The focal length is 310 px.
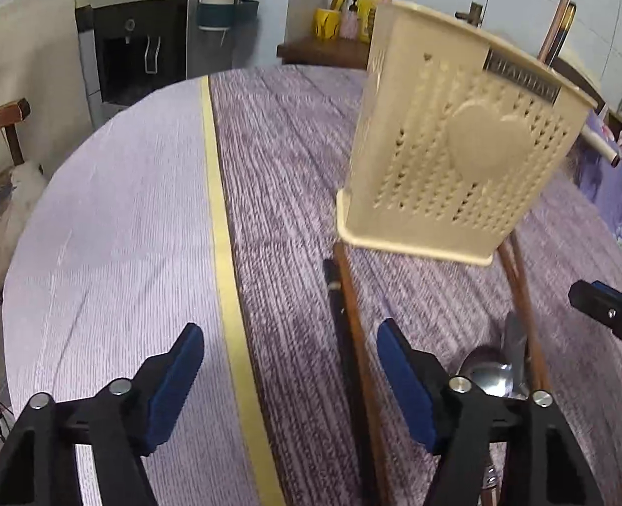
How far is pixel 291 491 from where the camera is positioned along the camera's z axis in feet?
0.345

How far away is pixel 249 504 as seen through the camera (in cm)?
9.8

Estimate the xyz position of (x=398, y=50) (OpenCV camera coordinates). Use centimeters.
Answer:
(4.1, -9.0, 11.2)

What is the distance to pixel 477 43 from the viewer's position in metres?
0.101

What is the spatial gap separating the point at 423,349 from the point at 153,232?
0.187 metres

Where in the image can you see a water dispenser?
[138,33]

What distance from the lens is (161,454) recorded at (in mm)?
104

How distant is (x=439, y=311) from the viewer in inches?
7.24

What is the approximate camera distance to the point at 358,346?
0.160 metres

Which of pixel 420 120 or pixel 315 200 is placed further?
pixel 315 200

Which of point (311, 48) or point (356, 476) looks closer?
point (356, 476)

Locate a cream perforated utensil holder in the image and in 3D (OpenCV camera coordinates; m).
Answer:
(454, 159), at (0.081, -0.051, 0.152)

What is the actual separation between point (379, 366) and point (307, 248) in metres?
0.088

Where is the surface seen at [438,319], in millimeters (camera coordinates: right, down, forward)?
(81, 42, 180)

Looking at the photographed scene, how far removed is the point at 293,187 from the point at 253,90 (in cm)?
23.1

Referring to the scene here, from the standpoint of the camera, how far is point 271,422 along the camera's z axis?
126mm

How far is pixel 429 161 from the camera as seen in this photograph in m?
0.156

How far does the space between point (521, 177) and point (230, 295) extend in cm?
19.2

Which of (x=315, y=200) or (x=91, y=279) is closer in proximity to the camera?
(x=91, y=279)
